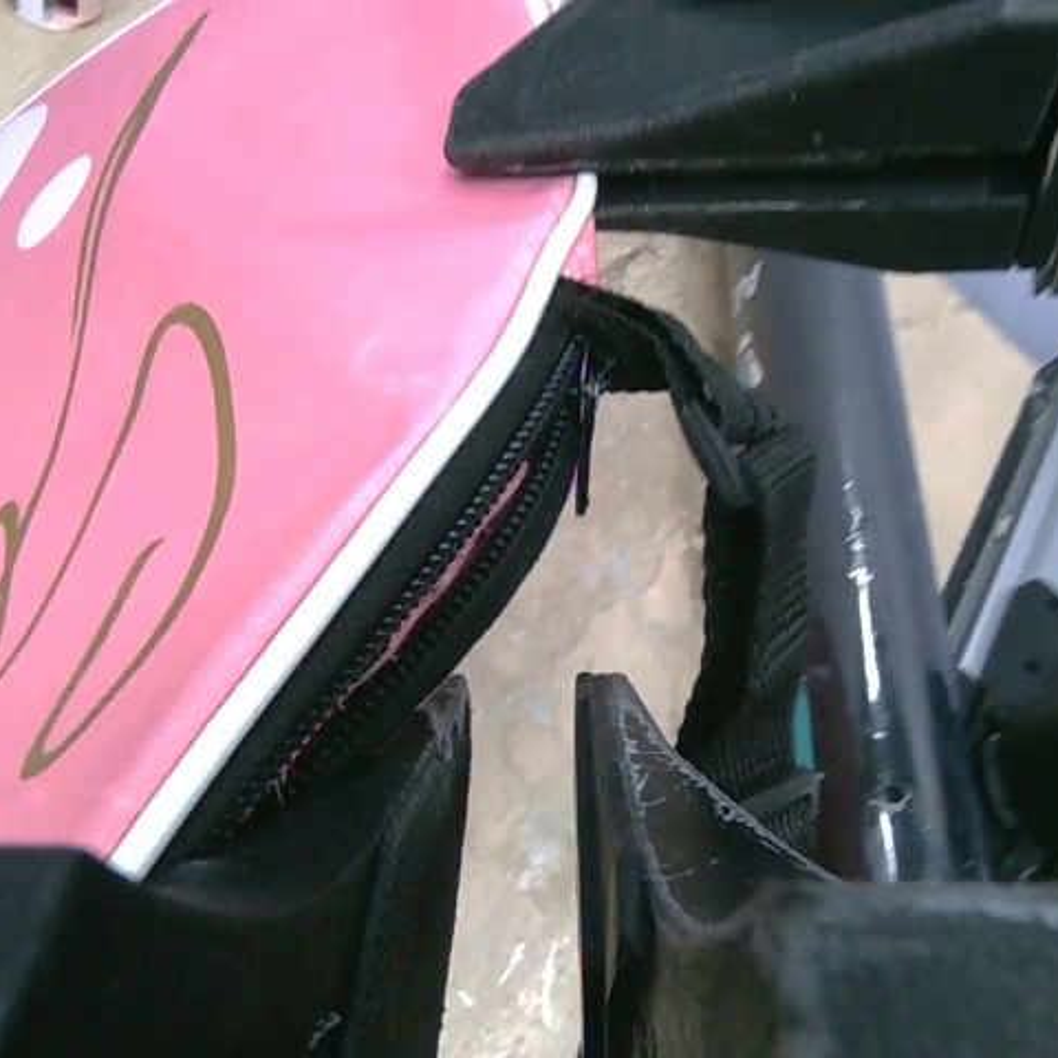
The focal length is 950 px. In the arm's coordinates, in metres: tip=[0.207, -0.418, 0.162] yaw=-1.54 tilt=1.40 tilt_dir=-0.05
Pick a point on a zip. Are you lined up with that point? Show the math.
Zip: pixel (560, 417)
Going straight down, the gripper lands at: (345, 883)
Error right in the image ≈ -0.014 m (measured in the arm's xy plane; from this camera angle, the point appears right of the landing spot)
Error up in the image ≈ 0.020 m
Image right, in the arm's axes = (cos(yaw), sin(yaw)) = (cos(-1.54), sin(-1.54)) = (0.031, -1.000)
Image up, in the arm's axes = (-sin(yaw), cos(yaw)) = (1.000, 0.031)
Move = error right · image right + error up · image up = -0.014 · (0.031, -1.000) + 0.020 · (1.000, 0.031) = (0.020, 0.015) m
Goal = tip + move = (0.207, -0.418) + (0.020, 0.015) = (0.227, -0.403) m
Distance to move = √(0.020² + 0.015²) = 0.025 m
Lined up (within 0.02 m)? 0.025 ≥ 0.02, so no
